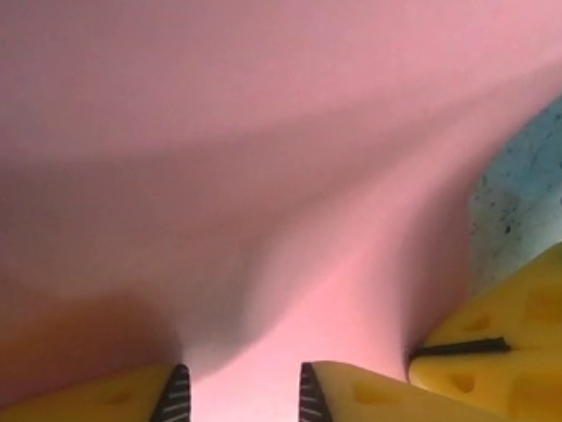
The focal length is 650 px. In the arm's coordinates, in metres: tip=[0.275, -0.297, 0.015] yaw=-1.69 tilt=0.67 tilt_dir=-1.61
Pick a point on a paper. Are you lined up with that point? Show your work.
Paper: pixel (198, 5)
Where the gripper would land if lowered straight down: (215, 367)
Offset right in the picture ≈ -0.001 m
Offset up in the picture ≈ 0.054 m
Picture right, in the arm's axes = (cos(yaw), sin(yaw)) = (cos(-1.69), sin(-1.69)) = (-0.119, -0.993)
Picture up, in the arm's axes = (-sin(yaw), cos(yaw)) = (0.993, -0.119)
Move = offset right · picture right + offset up · picture up = -0.001 · (-0.119, -0.993) + 0.054 · (0.993, -0.119) = (0.054, -0.005) m
Target = tip + move = (0.275, -0.297) + (0.054, -0.005) = (0.329, -0.302) m
Length of the move = √(0.054² + (-0.005)²) = 0.054 m
Lined up (within 0.02 m)? 0.054 ≥ 0.02, so no
